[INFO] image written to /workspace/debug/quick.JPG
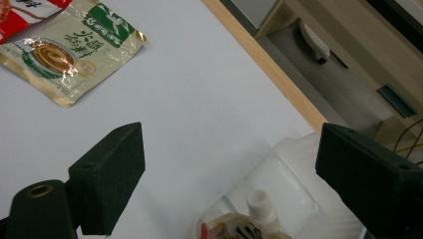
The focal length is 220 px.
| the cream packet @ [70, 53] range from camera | 31.1 centimeters. |
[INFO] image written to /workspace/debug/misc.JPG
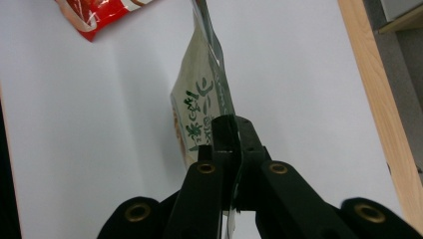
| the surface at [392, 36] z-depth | 126.8 centimeters. |
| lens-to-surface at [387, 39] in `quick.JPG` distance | 108.4 centimeters. |
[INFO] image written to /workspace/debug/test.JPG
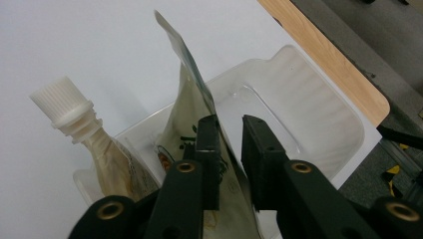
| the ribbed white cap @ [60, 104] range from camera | 9.0 centimeters. |
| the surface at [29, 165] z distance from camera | 22.1 centimeters. |
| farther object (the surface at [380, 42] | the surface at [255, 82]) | The surface at [380, 42]. |
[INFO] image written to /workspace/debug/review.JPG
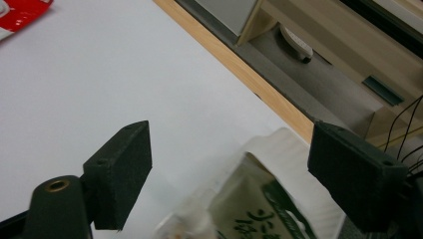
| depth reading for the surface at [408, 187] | 6.5 centimeters. |
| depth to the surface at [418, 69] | 103.6 centimeters. |
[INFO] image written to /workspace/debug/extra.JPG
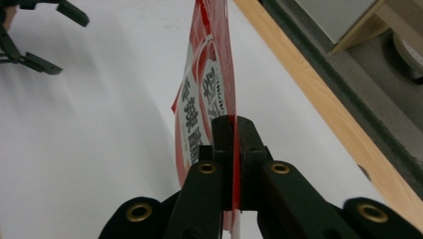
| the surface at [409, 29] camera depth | 103.5 centimeters. |
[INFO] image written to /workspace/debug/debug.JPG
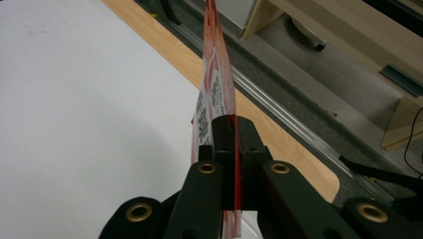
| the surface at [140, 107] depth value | 41.1 centimeters. |
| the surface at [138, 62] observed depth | 46.8 centimeters. |
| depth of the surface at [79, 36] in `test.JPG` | 28.4 centimeters. |
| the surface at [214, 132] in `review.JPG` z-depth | 37.3 centimeters. |
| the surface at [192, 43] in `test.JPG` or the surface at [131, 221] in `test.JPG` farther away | The surface at [192, 43] in `test.JPG`. |
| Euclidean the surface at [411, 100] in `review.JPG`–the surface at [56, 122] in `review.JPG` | 150.0 centimeters. |
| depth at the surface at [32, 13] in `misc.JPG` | 25.1 centimeters. |
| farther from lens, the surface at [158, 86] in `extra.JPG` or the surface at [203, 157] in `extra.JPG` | The surface at [158, 86] in `extra.JPG`. |
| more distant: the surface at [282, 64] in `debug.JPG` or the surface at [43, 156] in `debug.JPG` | The surface at [282, 64] in `debug.JPG`. |
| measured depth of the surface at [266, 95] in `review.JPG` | 50.5 centimeters. |
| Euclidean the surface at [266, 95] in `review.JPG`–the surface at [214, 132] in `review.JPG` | 19.7 centimeters. |
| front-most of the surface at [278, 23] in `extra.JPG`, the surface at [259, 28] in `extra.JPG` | The surface at [259, 28] in `extra.JPG`. |
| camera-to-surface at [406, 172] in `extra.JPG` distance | 111.3 centimeters. |
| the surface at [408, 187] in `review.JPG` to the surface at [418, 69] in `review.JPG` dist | 137.4 centimeters. |
